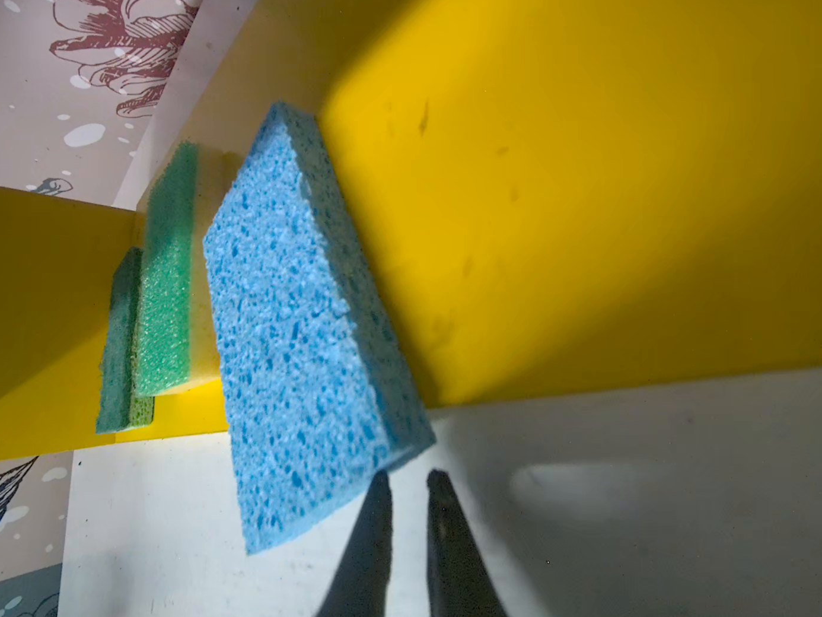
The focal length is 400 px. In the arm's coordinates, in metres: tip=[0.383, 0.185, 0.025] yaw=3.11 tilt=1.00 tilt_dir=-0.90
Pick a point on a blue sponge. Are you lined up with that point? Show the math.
Blue sponge: at (299, 331)
Going straight down, the gripper lands at: (424, 487)
Error right in the image ≈ -0.029 m
Error up in the image ≈ 0.036 m
Image right, in the arm's axes = (cos(yaw), sin(yaw)) = (cos(3.11), sin(3.11)) = (-1.000, 0.032)
Image up, in the arm's axes = (-sin(yaw), cos(yaw)) = (-0.032, -1.000)
Move = error right × image right + error up × image up = -0.029 × (-1.000, 0.032) + 0.036 × (-0.032, -1.000) = (0.028, -0.037) m
New position = tip + move = (0.383, 0.185) + (0.028, -0.037) = (0.411, 0.148) m
Distance to move = √(0.028² + (-0.037)²) = 0.046 m
Lined up (within 0.02 m)? 0.046 ≥ 0.02, so no
